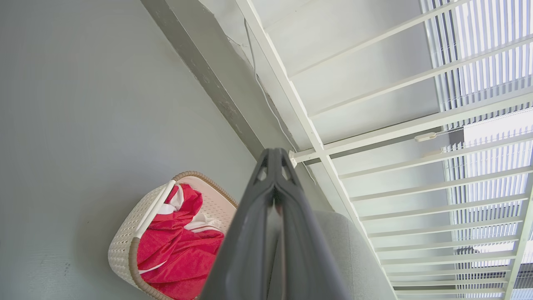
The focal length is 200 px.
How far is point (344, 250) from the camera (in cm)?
63.7
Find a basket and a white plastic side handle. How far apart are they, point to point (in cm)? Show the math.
Basket: at (219, 206), depth ≈ 51.7 cm
White plastic side handle: at (158, 202), depth ≈ 33.6 cm
Offset across the image ≈ 8.9 cm
Depth offset = 51.7 - 33.6 = 18.1 cm
Straight-line distance = √(offset across the image² + depth offset²) = √(8.9² + 18.1²) = 20.2 cm
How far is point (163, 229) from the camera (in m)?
0.40
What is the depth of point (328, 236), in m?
0.67
